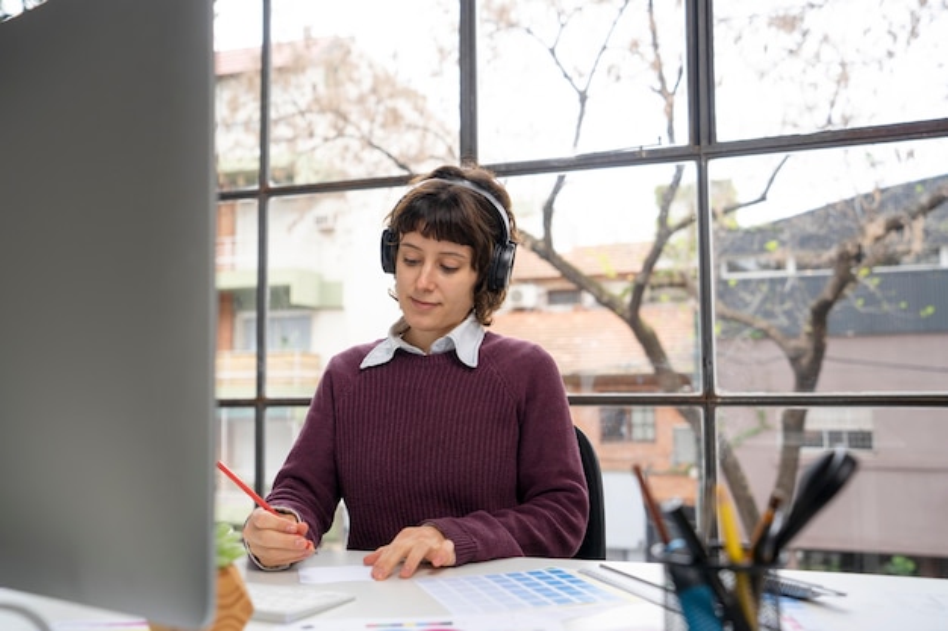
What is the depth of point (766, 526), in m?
0.608
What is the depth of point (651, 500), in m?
0.678
